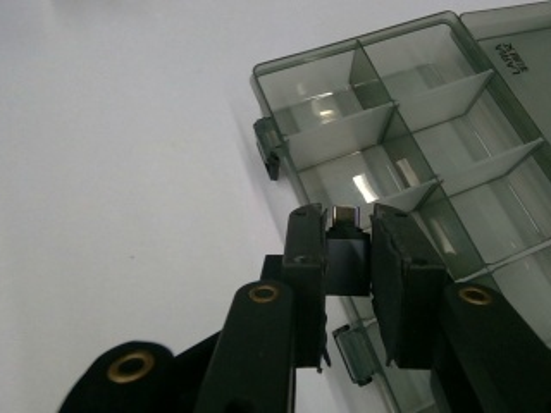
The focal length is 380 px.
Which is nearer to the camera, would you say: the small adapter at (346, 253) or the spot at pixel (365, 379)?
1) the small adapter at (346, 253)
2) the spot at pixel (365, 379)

1) the small adapter at (346, 253)

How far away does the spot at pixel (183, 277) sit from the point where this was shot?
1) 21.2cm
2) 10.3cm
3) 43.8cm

1) 21.2cm

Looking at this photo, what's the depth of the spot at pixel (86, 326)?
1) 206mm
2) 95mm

1) 206mm

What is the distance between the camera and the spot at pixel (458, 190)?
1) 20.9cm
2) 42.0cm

1) 20.9cm

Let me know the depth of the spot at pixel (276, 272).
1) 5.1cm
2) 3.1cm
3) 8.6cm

3) 8.6cm

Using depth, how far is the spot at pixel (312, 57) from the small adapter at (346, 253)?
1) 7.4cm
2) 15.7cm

2) 15.7cm

